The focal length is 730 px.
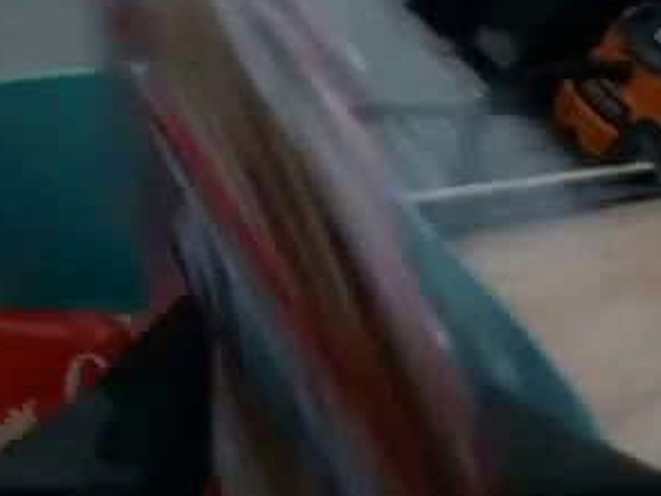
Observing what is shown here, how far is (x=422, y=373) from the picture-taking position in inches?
3.07

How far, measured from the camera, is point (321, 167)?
0.288 ft

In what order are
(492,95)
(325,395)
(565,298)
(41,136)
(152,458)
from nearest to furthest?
(152,458), (325,395), (41,136), (565,298), (492,95)

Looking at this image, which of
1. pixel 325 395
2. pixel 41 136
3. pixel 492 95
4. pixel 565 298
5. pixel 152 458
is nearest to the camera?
pixel 152 458

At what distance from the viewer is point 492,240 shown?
0.486 m

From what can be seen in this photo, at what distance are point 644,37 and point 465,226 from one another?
2.350m

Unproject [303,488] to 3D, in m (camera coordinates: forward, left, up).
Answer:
(0.092, 0.004, -0.029)

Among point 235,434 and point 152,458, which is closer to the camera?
point 152,458

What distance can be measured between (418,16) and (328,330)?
122.07 inches

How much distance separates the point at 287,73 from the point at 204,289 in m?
0.031

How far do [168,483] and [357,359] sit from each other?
29 mm

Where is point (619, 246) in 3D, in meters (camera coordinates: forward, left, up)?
(0.561, -0.202, 0.002)

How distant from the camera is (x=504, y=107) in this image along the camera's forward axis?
266.9 centimetres

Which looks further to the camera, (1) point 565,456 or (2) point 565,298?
(2) point 565,298

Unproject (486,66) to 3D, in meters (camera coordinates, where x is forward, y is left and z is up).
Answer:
(2.883, -0.581, 0.697)

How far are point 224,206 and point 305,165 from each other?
0.042 ft

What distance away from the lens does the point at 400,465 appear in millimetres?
76

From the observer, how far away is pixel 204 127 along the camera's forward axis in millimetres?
96

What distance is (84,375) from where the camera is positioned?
20.1cm

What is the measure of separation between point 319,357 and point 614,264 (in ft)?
1.617

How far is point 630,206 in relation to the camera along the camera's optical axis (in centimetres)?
61.6

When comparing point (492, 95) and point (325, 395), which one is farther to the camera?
point (492, 95)

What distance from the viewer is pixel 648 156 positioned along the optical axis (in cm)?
64.6
